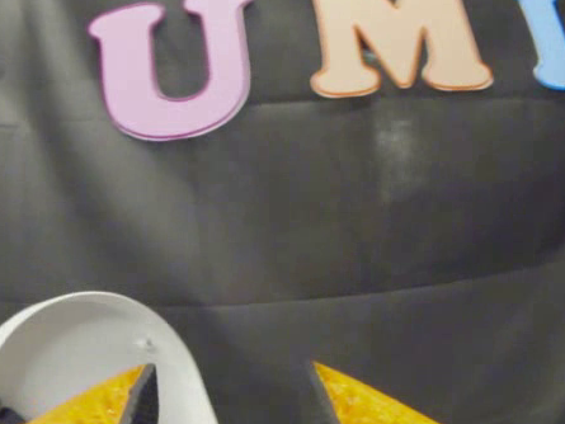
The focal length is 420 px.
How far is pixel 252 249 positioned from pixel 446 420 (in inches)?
21.60

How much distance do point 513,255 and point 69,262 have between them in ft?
2.631

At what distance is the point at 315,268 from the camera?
2.206 ft

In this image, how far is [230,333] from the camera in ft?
2.204

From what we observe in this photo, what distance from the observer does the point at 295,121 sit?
2.173 ft

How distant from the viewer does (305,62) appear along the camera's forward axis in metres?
0.655

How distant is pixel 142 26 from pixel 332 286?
0.628m

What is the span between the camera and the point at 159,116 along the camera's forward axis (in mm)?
666

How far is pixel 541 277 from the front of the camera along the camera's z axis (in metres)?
0.677

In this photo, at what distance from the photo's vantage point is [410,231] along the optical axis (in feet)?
2.195

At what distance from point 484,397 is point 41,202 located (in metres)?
0.951

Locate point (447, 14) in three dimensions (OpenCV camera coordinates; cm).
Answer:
(31.2, -40.7, 63.7)

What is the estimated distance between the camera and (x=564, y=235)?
676 millimetres

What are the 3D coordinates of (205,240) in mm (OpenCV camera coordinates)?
(-126, 54, 671)

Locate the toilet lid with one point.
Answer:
(76,351)
